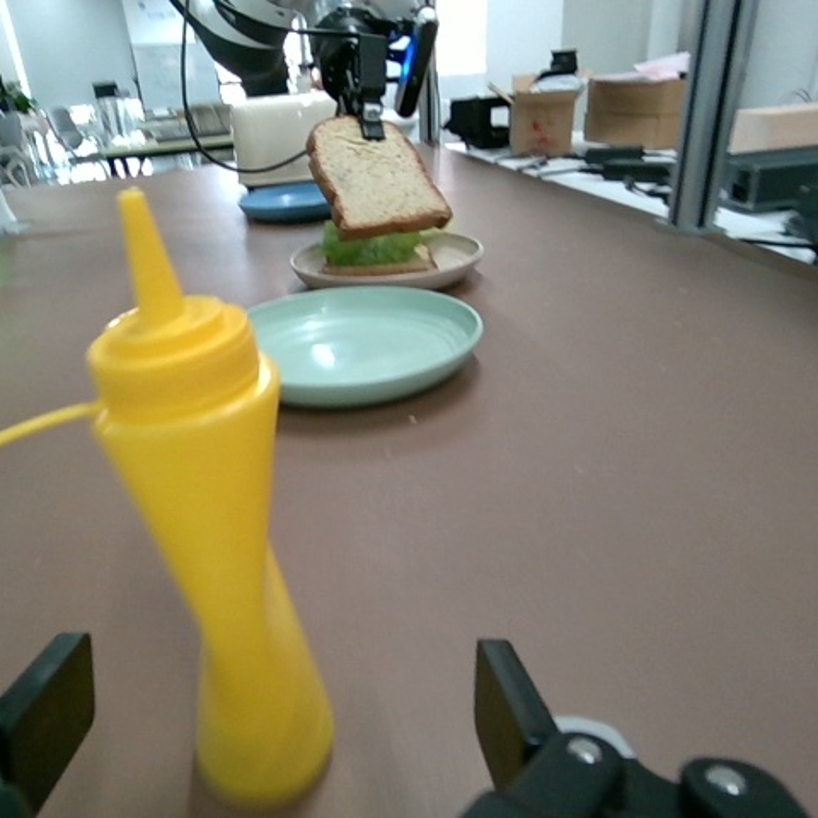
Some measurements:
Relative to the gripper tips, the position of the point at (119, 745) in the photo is lower.
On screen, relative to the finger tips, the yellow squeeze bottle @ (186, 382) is higher.
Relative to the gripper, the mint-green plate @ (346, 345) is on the right.
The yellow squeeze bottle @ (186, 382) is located 7.3 centimetres from the end effector's fingertips.
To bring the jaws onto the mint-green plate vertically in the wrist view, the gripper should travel 7.0 centimetres up.
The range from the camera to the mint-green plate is 51.7 centimetres.
